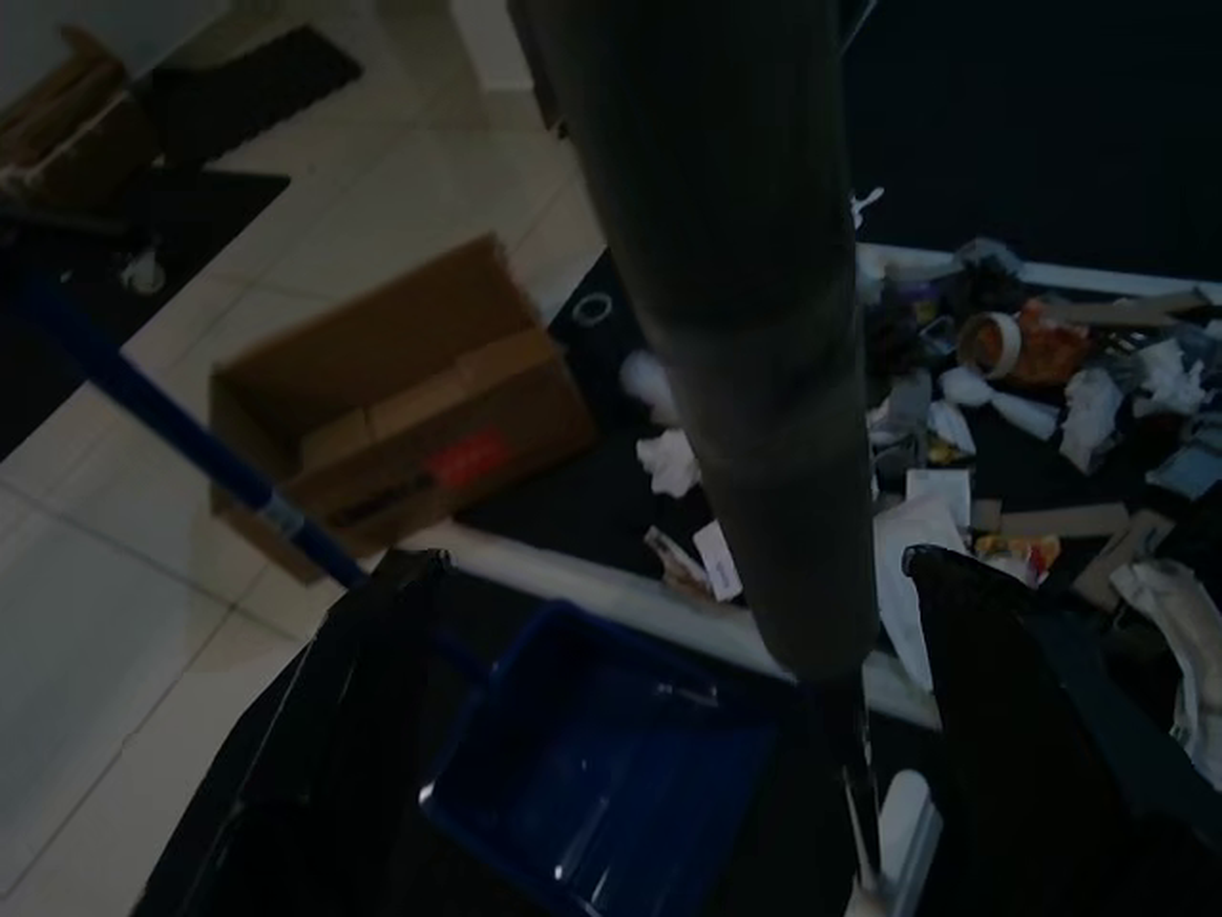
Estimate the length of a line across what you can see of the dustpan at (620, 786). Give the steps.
True span ≈ 29.4 cm
Endpoints: (466, 709), (732, 842)
Apparent span = √((732 − 466)² + (842 − 709)²) = 297 px
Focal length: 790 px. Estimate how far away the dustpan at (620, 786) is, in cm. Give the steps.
Depth = focal length × true span / apparent span = 790 × 29.4 / 297 = 78.2 cm
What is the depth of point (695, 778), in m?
0.818
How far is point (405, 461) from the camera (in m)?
1.000
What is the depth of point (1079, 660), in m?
0.077
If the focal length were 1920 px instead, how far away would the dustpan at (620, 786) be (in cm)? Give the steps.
Depth = focal length × true span / apparent span = 1920 × 29.4 / 297 = 190.1 cm
